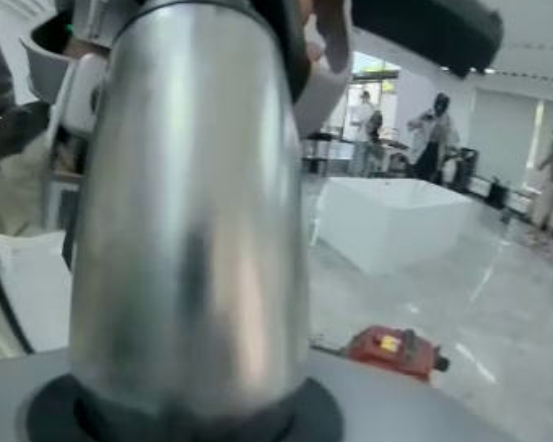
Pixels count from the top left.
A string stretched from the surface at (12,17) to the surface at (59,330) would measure 359cm.
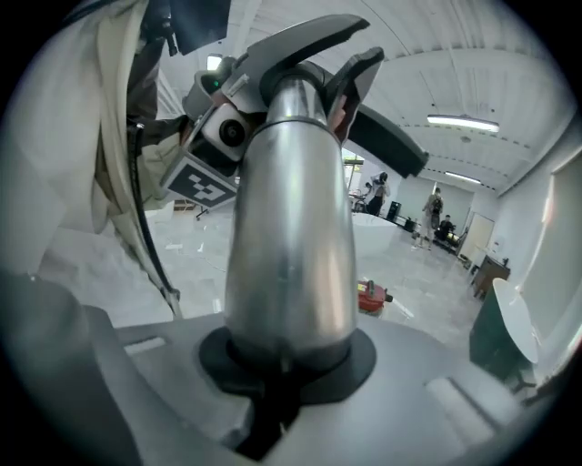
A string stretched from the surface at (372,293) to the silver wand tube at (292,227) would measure 91cm.
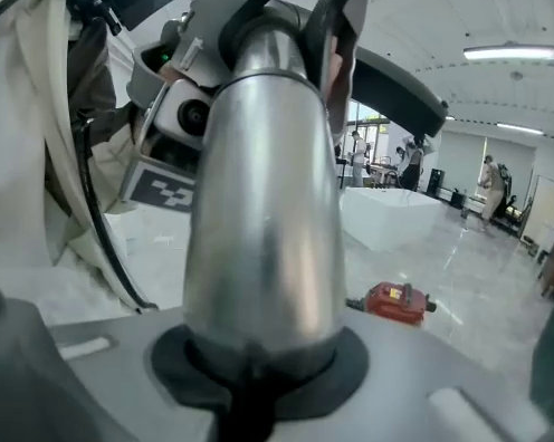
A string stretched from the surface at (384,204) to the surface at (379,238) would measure 37cm.
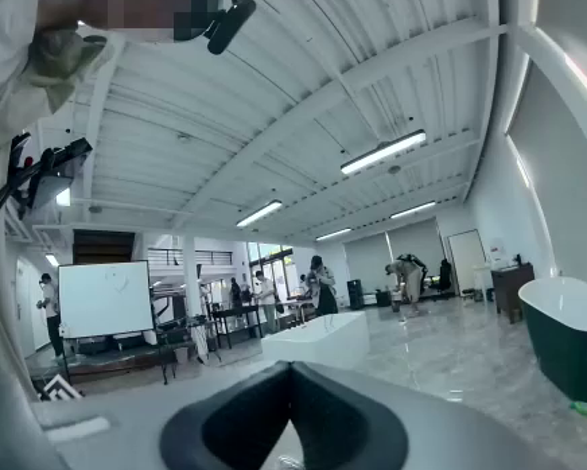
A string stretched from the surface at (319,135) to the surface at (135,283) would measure 307cm.
